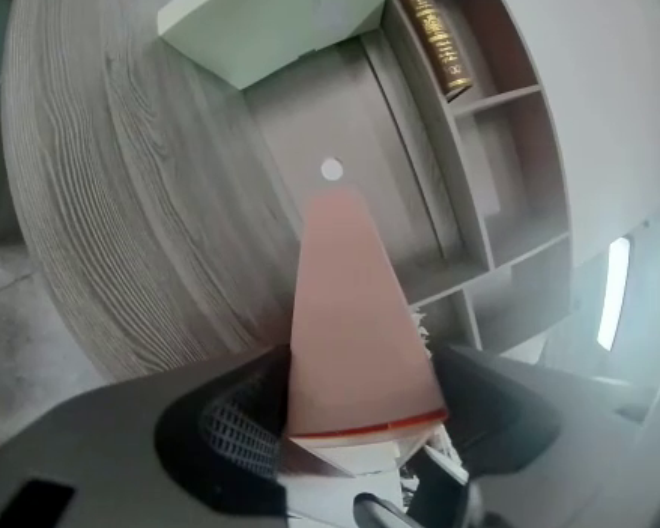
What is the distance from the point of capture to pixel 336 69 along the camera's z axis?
1.240 ft

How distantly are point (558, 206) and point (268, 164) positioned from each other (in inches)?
24.70

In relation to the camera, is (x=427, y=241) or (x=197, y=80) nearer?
(x=197, y=80)

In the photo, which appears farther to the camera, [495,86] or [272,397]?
[495,86]

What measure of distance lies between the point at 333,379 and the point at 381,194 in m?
0.450

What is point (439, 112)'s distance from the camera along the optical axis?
0.300m

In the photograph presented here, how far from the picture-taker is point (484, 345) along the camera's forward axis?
502 mm

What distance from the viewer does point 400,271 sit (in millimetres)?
540

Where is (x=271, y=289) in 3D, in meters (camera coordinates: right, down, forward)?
(-0.077, 0.034, 0.300)

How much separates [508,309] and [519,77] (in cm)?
59.8

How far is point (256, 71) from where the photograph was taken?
34.7cm

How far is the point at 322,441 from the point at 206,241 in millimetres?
203

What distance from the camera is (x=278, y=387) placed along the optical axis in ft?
0.282

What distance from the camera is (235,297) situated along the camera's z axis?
0.229m

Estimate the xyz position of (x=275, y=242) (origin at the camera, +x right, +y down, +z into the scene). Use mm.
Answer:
(-86, -33, 358)

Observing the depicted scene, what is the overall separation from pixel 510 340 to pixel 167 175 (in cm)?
73.2

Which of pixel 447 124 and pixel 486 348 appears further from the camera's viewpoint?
pixel 486 348

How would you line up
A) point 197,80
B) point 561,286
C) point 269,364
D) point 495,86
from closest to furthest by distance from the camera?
1. point 269,364
2. point 197,80
3. point 495,86
4. point 561,286

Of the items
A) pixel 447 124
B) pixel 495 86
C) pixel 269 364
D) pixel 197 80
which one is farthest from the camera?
pixel 495 86

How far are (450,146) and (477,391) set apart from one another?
0.394m

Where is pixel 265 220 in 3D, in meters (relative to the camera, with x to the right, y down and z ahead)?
(-0.103, -0.067, 0.351)

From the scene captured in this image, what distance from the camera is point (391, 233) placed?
0.507 m

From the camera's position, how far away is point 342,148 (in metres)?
0.446
